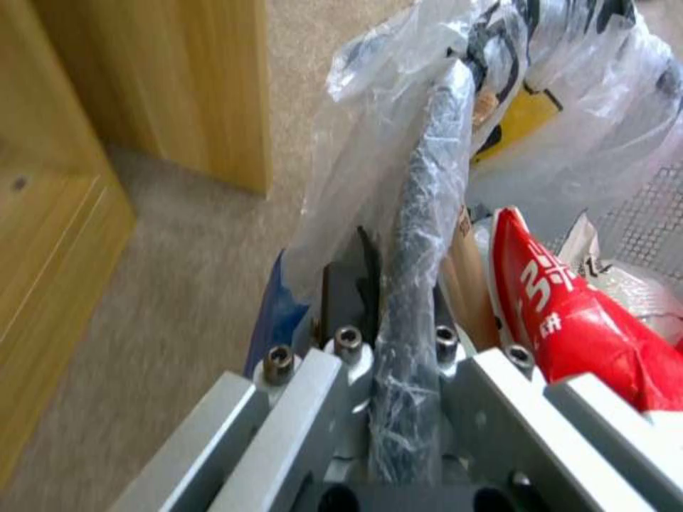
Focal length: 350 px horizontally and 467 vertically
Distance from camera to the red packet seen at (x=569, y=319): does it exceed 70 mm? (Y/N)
Y
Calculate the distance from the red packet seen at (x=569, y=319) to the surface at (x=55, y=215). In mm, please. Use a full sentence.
The distance separating the red packet seen at (x=569, y=319) and the surface at (x=55, y=215) is roughly 451 mm.
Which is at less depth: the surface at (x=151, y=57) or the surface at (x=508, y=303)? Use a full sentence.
The surface at (x=151, y=57) and the surface at (x=508, y=303) differ in depth, and the closer of them is the surface at (x=508, y=303).
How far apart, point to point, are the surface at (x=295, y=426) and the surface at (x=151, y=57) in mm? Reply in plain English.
Straight-line distance, the surface at (x=295, y=426) to the surface at (x=151, y=57): 422 mm.
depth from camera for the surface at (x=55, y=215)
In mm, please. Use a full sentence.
Relative to the camera, the surface at (x=55, y=215) sits at a depth of 361 mm.
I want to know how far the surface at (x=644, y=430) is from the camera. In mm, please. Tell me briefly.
The scene depth at the surface at (x=644, y=430) is 67 mm.
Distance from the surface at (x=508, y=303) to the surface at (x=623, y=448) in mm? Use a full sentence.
A string stretched from the surface at (x=623, y=448) to the surface at (x=508, y=303) would measure 65 mm.
